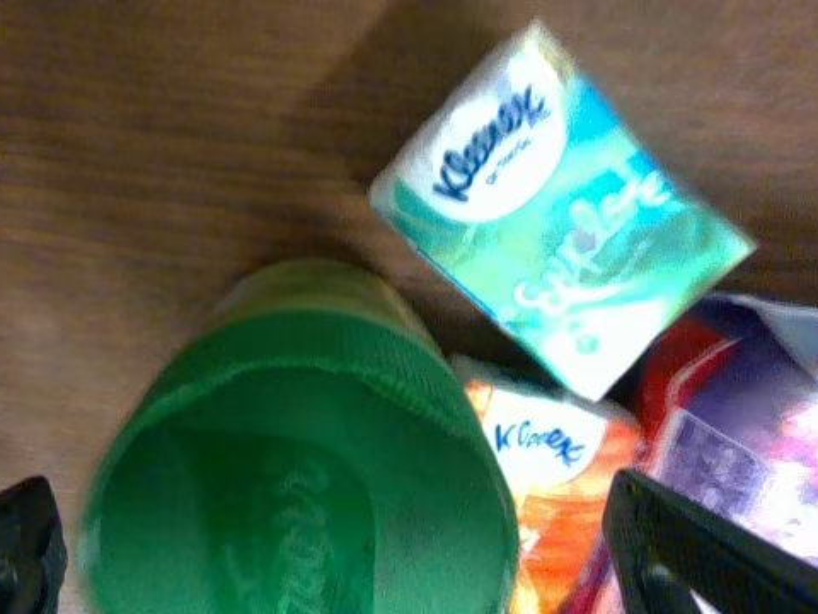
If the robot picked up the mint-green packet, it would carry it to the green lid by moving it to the left in the frame.
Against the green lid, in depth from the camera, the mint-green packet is farther.
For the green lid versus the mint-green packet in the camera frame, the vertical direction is down.
